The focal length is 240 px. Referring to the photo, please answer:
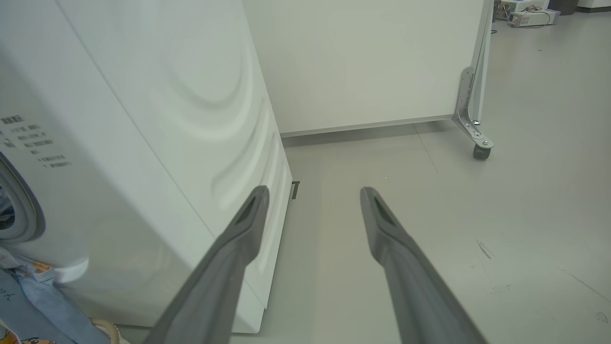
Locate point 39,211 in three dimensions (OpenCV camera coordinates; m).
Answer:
(-0.286, 0.046, 0.243)

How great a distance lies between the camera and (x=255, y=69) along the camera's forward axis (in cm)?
49.3

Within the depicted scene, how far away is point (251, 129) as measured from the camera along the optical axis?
44.9 centimetres

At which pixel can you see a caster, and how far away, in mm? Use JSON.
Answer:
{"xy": [479, 152], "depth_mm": 659}

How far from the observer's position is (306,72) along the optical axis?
0.698 m

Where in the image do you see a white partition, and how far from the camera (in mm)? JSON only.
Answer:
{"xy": [358, 61], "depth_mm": 671}

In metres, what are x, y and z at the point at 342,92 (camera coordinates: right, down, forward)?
(0.123, -0.238, 0.731)

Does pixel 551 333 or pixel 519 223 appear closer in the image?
pixel 551 333

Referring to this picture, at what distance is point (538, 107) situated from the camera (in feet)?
2.674

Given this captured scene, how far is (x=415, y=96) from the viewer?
722 millimetres

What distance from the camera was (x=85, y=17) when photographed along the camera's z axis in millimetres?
165

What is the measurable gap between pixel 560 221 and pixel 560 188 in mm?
114

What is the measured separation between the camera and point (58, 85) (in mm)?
147

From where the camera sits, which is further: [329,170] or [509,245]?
[329,170]

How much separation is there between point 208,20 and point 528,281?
685 mm

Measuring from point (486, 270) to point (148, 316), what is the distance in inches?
24.22

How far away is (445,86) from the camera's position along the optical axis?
0.696 meters

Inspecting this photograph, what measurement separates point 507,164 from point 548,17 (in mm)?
2073

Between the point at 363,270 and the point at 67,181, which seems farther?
the point at 363,270
